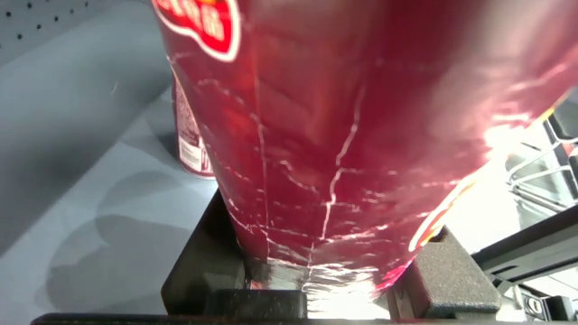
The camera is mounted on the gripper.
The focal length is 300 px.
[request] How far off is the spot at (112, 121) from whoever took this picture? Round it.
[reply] 32 centimetres
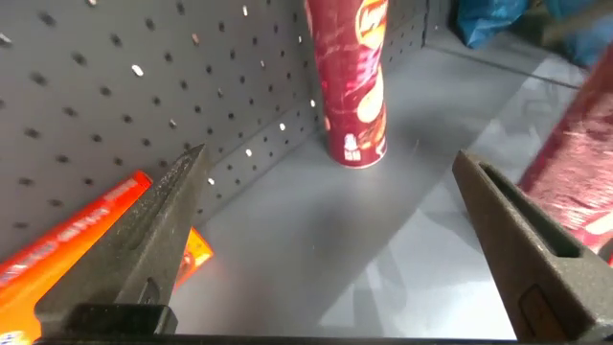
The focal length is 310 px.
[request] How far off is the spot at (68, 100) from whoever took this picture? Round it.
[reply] 20 centimetres
